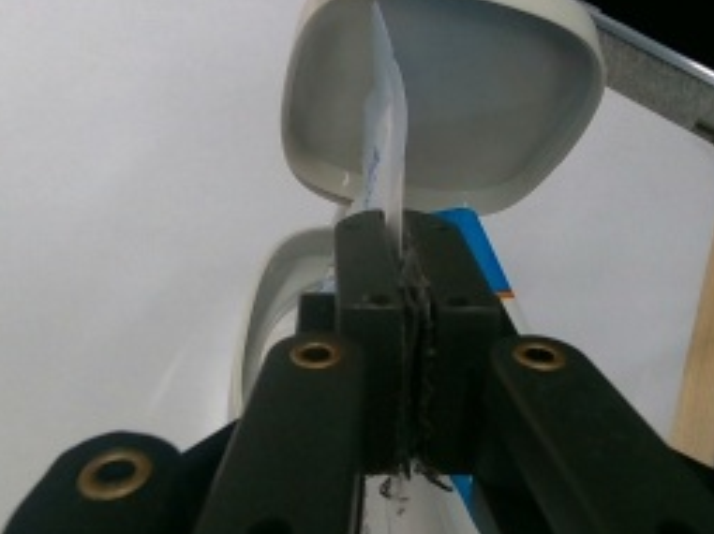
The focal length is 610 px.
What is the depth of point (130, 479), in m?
0.061
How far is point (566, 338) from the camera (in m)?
0.309
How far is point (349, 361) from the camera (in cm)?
7.8
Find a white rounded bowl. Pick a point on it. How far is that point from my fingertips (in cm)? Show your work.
Where the fingertips would meet: at (405, 289), depth ≈ 11.2 cm
White rounded bowl: at (487, 80), depth ≈ 14.6 cm
Forward = object depth - fingertip depth = 14.6 - 11.2 = 3.4 cm
Right of the fingertips ≈ 2.3 cm
Down from the fingertips ≈ -5.0 cm
Distance = sqrt(forward^2 + right^2 + down^2) = sqrt(3.4^2 + 2.3^2 + (-5.0)^2) = 6.5 cm
